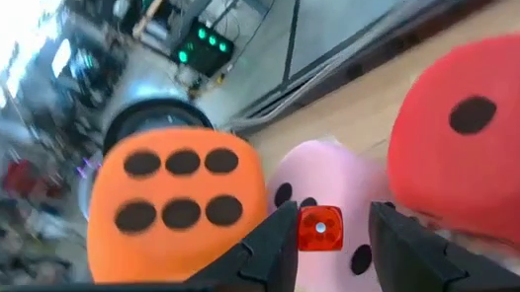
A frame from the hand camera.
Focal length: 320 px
(1) Dragging a cursor across the photo from the right edge to the left edge, which would it pass first, the tiny red cube at <318, 228> or the red die at <516, 153>?
Solution: The red die
(2) From the camera's view, which side of the tiny red cube at <318, 228> should I push, left or right, to slide it toward the red die at <516, 153>?
Solution: Left
(3) Scanning the photo bottom row first and moving up, which gets encountered later, the red die at <516, 153> or the tiny red cube at <318, 228>?
Solution: The red die
(4) A scan reads the image's pixels row by row starting from the bottom. Which does it reach first, the tiny red cube at <318, 228> or the red die at <516, 153>?
Solution: The tiny red cube
